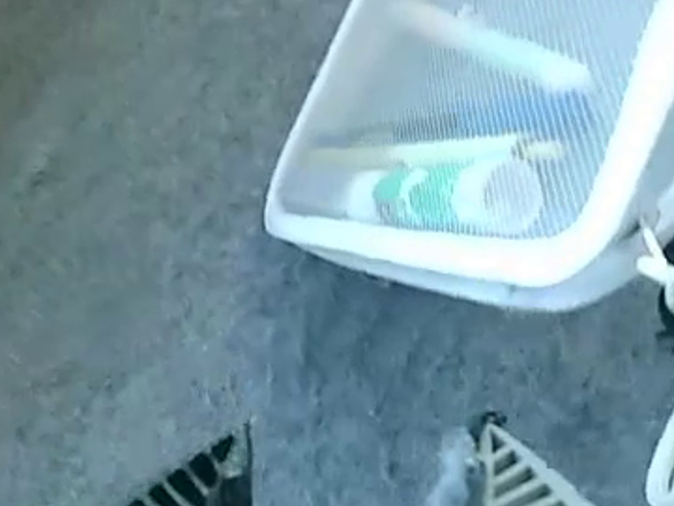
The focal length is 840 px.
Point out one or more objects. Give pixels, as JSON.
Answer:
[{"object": "pale pen", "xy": [504, 53]}, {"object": "green-and-white tube", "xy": [446, 192]}]

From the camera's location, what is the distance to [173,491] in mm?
115

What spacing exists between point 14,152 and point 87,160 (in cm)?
4.4

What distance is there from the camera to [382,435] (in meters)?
0.329

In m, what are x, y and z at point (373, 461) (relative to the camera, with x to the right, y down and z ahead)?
(0.014, 0.081, 0.327)

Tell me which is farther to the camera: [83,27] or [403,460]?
[83,27]

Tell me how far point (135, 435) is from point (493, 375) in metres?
0.155

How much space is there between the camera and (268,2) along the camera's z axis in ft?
1.312

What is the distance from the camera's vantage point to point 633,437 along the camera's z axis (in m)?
0.304

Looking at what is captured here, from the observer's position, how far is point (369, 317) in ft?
1.128

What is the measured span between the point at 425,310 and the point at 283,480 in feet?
0.292

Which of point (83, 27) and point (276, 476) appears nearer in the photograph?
point (276, 476)

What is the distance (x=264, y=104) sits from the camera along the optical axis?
0.386m

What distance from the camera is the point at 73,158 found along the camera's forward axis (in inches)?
16.10

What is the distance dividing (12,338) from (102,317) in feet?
0.162

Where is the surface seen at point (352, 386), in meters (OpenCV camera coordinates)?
(0.006, 0.054, 0.338)

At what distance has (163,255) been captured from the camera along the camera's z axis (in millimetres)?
380
